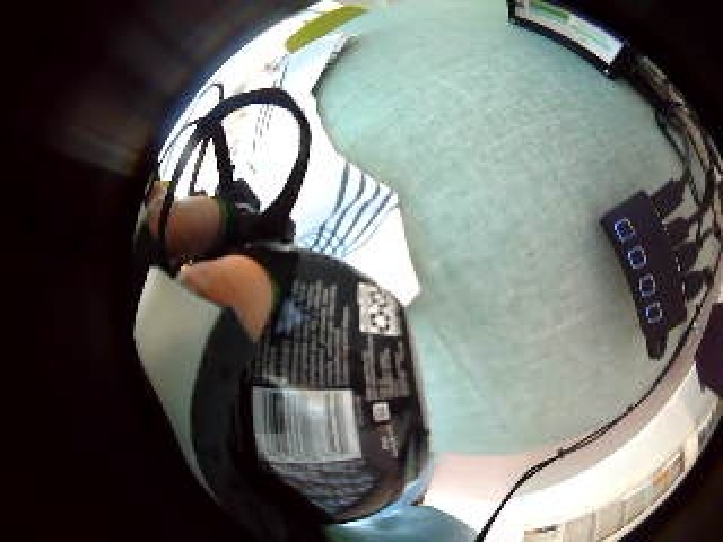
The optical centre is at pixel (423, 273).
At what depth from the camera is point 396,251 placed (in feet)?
0.427

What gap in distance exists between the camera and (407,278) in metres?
0.133

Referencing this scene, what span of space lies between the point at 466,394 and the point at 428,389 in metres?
0.039

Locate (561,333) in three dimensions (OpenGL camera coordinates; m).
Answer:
(0.105, -0.046, -0.110)

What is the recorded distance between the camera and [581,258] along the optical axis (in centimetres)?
9.3

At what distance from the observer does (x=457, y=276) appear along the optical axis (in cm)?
13.0

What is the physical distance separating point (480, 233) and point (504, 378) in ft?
0.405

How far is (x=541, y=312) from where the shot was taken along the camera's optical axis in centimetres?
11.4

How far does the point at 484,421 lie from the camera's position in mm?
152

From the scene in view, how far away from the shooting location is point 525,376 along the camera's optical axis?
0.419 ft

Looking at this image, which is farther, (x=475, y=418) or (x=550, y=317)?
(x=475, y=418)

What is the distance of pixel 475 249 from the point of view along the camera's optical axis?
0.121 m

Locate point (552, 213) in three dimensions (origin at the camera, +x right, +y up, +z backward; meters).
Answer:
(0.081, 0.038, -0.095)

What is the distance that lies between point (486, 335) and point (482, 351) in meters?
0.016

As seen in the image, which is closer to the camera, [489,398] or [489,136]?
[489,136]

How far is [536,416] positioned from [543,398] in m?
0.032

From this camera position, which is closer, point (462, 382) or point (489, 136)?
point (489, 136)

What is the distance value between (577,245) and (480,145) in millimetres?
91

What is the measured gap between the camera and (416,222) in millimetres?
132

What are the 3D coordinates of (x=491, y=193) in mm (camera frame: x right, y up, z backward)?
(43, 52, -107)

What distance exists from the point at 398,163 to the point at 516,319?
0.146 m
